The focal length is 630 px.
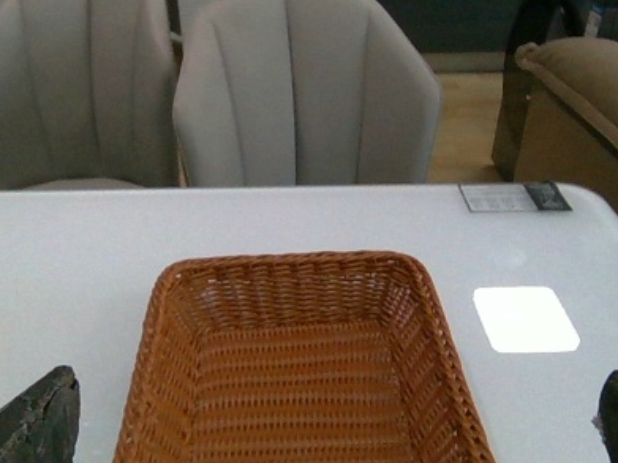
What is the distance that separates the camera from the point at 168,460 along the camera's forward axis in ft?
1.47

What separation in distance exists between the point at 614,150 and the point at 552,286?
0.78 metres

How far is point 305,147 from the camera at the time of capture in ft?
3.80

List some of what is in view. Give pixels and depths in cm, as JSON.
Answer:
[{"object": "basket", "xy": [297, 275], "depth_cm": 58.5}]

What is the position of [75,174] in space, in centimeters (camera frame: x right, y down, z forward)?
(-55.1, -13.4, 146.3)

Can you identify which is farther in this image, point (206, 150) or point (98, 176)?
point (98, 176)

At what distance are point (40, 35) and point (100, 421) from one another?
1.08m

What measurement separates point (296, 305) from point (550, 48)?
51.47 inches

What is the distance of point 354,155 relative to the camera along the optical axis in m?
1.15

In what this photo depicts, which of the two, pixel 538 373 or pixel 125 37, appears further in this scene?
pixel 125 37

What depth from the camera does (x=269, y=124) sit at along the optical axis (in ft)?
3.74

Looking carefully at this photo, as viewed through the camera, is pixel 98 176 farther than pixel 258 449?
Yes

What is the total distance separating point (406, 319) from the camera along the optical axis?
56.9cm

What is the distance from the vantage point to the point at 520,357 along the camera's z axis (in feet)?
1.92

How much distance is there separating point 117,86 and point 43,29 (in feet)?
0.64

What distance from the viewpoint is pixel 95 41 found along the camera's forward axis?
1340 mm

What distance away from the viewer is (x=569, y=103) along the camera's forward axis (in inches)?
58.41

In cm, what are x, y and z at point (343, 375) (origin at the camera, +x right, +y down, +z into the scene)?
(3.0, 12.5, 54.5)
